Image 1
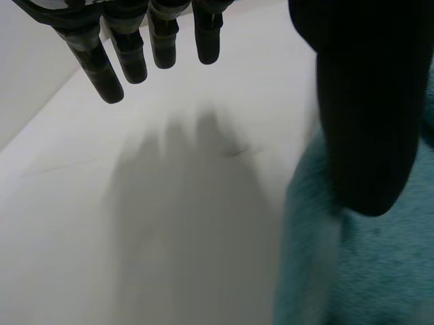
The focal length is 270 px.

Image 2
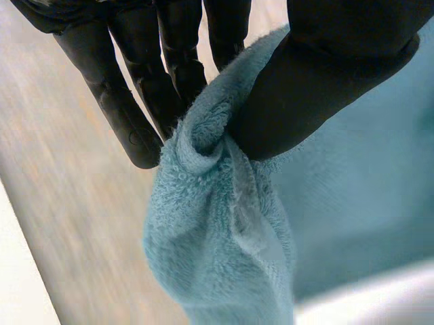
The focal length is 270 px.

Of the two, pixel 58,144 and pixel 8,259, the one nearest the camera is pixel 8,259.
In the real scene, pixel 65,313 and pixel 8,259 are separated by 149mm, point to point.
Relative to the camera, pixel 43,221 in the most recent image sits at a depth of 552mm.
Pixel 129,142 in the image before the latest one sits 230mm from the camera.
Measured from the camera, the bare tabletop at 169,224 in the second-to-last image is 161mm away.
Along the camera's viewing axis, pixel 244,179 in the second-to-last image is 176mm out.
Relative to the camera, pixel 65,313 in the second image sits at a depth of 523mm.
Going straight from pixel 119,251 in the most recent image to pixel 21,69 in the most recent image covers 474mm.
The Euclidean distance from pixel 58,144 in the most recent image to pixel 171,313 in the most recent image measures 432mm.
